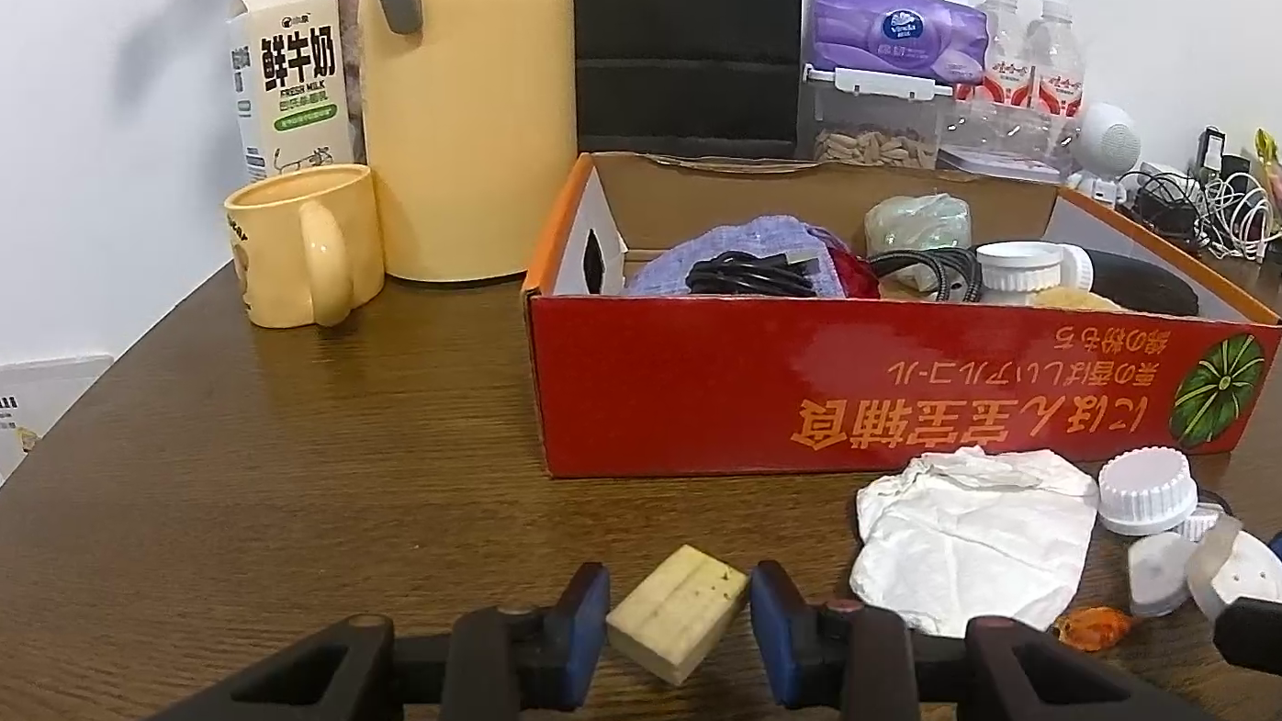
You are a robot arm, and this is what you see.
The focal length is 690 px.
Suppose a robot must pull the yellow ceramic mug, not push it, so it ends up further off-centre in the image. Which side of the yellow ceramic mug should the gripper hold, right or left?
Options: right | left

left

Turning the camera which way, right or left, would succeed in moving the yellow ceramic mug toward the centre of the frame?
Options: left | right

left

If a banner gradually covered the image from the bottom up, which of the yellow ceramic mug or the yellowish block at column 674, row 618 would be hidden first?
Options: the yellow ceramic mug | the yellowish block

the yellowish block

